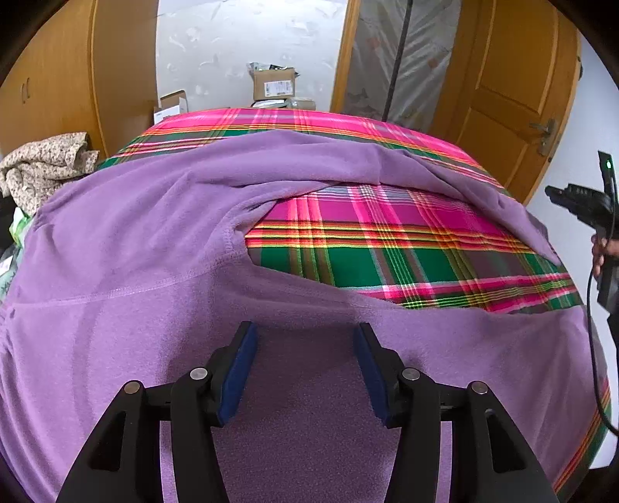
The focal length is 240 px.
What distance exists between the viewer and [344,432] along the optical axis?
3.58 inches

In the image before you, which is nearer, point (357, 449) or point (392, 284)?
point (357, 449)

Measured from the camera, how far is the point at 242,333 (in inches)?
3.90

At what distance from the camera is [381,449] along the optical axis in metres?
0.085

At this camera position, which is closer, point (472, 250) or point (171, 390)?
point (171, 390)

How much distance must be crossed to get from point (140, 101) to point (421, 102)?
5.710ft

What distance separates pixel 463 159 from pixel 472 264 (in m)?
0.406

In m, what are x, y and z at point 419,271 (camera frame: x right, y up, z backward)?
(0.088, -0.004, -0.174)

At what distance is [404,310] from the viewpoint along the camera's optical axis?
130mm

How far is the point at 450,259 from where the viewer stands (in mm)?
189

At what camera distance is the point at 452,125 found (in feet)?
3.748

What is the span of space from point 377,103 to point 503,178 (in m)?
0.962

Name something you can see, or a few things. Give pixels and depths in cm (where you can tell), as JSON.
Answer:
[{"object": "purple fleece garment", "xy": [135, 247], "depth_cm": 14.3}, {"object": "white wall", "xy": [232, 46]}]

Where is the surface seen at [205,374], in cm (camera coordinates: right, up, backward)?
(-3.6, -3.8, -7.2)

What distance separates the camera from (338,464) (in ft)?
0.264

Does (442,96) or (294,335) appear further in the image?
(442,96)

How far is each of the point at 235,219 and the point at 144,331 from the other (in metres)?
0.093

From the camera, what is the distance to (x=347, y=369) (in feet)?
0.364
